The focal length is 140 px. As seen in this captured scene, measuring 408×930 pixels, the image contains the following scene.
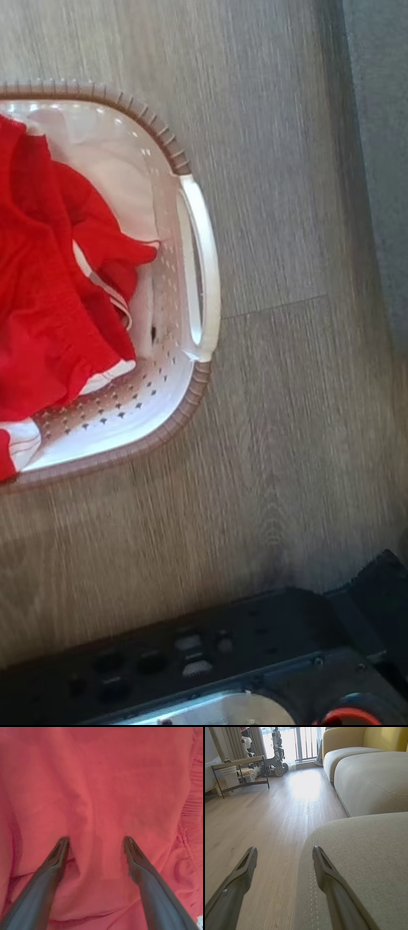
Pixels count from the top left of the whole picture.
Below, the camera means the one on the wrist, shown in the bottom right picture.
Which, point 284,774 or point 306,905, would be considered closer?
point 306,905

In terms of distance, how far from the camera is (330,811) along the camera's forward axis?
1.17 meters

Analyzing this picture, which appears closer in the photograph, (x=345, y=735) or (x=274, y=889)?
(x=274, y=889)

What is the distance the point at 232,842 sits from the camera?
90.1cm

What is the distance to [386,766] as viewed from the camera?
0.75 metres

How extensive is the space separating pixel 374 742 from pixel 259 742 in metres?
2.27

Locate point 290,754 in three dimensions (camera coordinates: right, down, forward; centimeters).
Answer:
(-36.2, -171.6, 321.3)

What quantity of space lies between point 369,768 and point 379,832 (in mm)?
632

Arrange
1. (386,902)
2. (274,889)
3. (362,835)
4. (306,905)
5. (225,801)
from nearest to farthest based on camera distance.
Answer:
(386,902) < (306,905) < (362,835) < (274,889) < (225,801)

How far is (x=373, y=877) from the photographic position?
0.19 metres

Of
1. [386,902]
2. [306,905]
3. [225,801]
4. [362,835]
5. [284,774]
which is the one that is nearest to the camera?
[386,902]

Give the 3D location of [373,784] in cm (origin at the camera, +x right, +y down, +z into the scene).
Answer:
(26.7, -18.0, 61.2)

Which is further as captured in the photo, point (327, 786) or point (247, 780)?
point (247, 780)

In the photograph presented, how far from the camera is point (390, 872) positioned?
0.19 metres

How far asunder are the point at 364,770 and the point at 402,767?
6.43 inches

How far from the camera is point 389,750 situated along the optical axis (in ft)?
4.78

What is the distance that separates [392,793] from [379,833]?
12.14 inches

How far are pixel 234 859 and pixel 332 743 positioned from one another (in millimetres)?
2318

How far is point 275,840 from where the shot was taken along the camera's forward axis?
88.4 cm

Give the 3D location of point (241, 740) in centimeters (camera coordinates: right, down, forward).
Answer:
(-133.0, -182.0, 267.8)

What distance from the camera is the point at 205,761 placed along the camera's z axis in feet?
6.86

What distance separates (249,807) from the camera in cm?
146.7

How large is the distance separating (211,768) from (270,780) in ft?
3.36
